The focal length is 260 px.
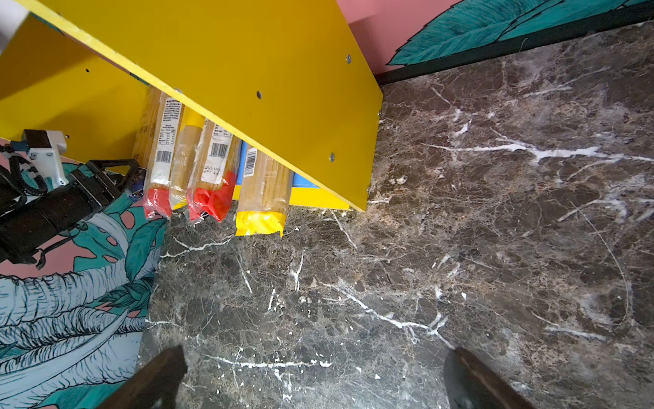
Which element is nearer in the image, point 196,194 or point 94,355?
point 196,194

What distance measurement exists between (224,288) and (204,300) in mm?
69

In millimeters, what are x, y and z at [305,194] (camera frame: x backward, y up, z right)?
(-500, 17, -43)

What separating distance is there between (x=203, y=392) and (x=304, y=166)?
0.524 metres

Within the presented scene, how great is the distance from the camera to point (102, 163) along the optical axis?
16.51 inches

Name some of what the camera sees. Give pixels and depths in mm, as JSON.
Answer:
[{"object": "table", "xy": [508, 232], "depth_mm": 349}]

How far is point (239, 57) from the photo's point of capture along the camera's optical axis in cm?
19.3

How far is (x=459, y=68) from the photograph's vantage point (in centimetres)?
42.5

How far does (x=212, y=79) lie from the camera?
17.6cm

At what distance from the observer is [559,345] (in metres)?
0.304

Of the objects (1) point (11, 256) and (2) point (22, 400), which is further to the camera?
(2) point (22, 400)

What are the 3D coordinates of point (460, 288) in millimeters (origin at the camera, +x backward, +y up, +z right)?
(-358, -105, 176)

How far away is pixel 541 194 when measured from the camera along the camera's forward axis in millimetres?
343

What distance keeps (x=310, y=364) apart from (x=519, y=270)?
1.074ft

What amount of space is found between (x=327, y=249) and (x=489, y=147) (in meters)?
0.283

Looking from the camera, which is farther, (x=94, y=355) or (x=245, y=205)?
(x=94, y=355)

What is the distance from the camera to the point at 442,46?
0.451 meters

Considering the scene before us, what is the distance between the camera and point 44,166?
0.392m
